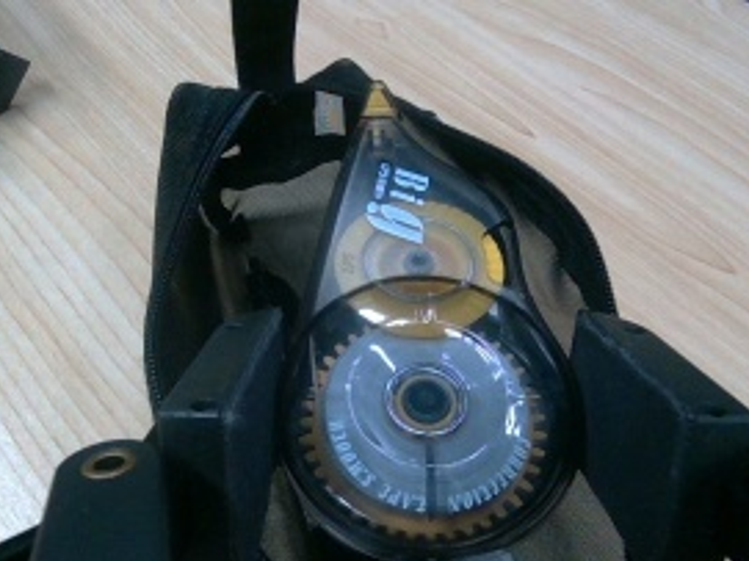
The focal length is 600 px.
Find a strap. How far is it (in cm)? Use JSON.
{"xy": [266, 59], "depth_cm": 17.8}
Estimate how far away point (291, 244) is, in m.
0.22
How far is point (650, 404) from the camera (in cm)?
7.8
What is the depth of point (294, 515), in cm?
16.4
